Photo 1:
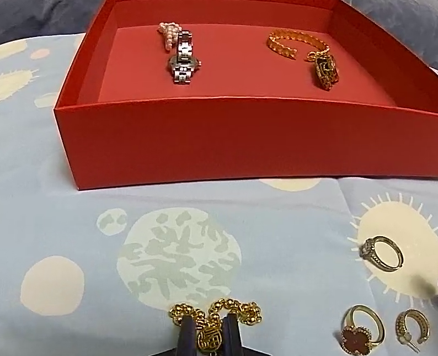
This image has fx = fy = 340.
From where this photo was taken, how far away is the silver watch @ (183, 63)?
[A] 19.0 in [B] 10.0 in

B

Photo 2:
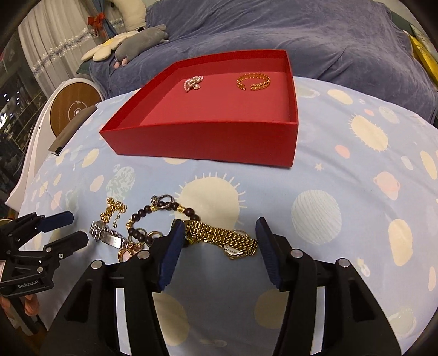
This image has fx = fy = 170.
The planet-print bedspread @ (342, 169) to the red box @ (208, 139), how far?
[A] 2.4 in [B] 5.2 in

B

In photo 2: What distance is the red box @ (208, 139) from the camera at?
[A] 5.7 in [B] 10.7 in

A

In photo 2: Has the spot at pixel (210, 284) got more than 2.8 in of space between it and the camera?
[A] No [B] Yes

B

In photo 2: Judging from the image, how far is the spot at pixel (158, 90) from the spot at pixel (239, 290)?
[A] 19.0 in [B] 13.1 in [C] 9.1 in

B

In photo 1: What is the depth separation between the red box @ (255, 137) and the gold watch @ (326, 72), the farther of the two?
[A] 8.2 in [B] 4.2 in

B

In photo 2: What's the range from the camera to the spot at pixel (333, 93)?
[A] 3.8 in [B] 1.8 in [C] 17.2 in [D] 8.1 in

D

